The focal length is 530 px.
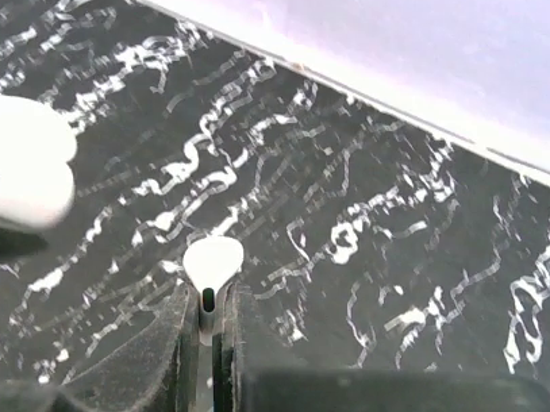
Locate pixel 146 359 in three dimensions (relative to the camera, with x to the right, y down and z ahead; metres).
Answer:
(-0.021, 0.026, 0.086)

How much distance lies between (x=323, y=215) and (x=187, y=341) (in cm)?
39.2

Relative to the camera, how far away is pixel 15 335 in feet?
1.279

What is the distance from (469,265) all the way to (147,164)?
30.9 cm

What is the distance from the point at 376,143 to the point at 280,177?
0.369 feet

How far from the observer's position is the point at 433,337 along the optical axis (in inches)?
16.71

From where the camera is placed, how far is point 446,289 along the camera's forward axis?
0.453m

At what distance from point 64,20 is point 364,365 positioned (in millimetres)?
532

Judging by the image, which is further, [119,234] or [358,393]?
[119,234]

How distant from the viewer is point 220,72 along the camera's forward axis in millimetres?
606

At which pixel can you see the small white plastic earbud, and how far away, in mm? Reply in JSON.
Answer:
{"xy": [212, 262], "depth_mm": 144}

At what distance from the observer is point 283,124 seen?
561 mm

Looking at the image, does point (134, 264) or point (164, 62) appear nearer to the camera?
point (134, 264)

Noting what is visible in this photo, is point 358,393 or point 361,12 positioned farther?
point 361,12

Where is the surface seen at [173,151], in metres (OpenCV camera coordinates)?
(-0.100, -0.053, 0.522)

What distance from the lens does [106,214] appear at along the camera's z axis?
469mm

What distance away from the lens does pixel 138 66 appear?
599 mm

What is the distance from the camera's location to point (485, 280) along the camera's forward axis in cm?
46.3
